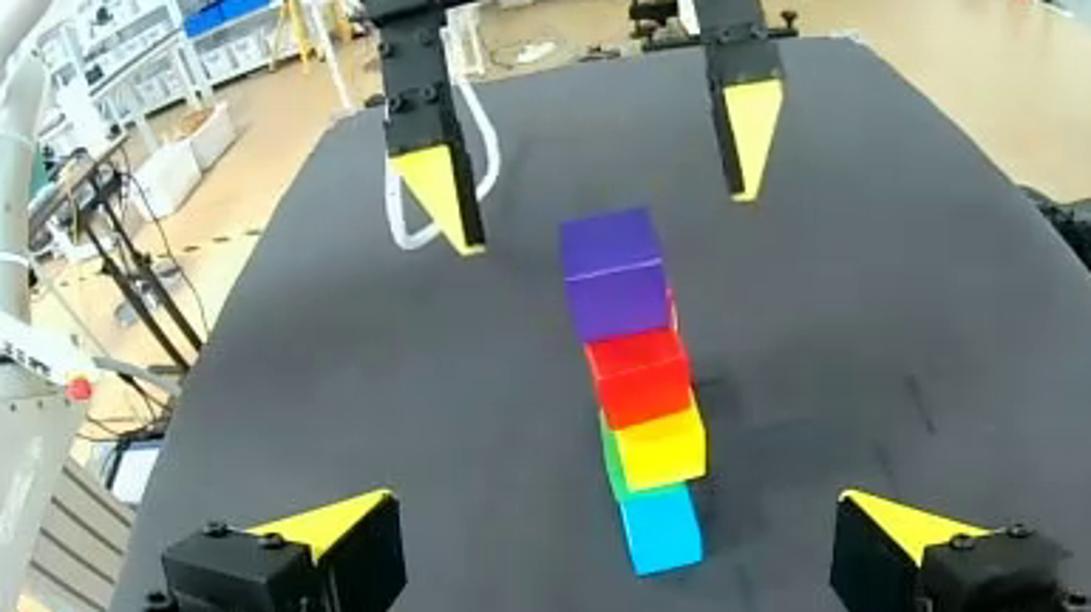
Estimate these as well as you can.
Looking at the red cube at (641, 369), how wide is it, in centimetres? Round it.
3 centimetres
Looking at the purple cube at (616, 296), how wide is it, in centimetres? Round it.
3 centimetres
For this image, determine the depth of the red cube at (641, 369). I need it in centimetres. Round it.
19 centimetres
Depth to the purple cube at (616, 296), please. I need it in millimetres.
182 millimetres
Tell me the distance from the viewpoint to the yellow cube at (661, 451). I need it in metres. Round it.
0.20 metres
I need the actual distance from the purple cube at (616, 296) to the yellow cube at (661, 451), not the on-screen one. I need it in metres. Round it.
0.06 metres
